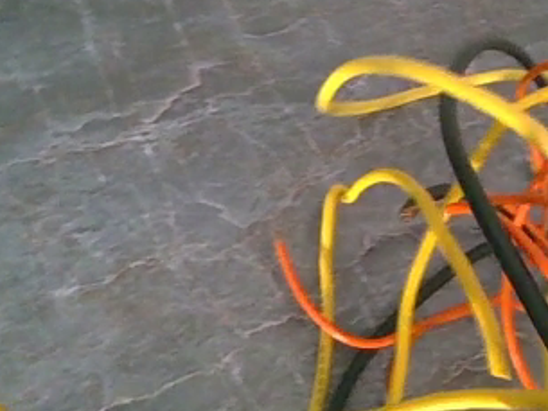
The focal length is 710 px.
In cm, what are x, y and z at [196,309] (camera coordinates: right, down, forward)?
(-1.7, 2.3, 16.0)

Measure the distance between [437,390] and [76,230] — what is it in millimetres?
90

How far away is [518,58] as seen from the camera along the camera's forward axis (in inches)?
7.74

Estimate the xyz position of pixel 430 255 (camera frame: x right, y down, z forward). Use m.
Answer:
(0.038, 0.012, 0.171)

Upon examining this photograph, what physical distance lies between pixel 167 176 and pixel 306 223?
0.034 metres

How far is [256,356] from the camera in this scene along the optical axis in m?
0.159

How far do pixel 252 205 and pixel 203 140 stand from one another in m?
0.019

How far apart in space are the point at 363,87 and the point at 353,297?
56 mm

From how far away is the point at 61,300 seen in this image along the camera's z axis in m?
0.155

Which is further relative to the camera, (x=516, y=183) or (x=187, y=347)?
(x=516, y=183)

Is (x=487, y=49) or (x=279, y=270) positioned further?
(x=487, y=49)

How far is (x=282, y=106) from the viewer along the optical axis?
178 millimetres

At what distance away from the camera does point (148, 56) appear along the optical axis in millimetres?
174

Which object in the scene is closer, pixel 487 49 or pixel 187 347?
pixel 187 347

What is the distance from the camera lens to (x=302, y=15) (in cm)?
18.7

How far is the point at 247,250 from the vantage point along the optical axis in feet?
0.543

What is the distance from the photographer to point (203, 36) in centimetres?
17.9
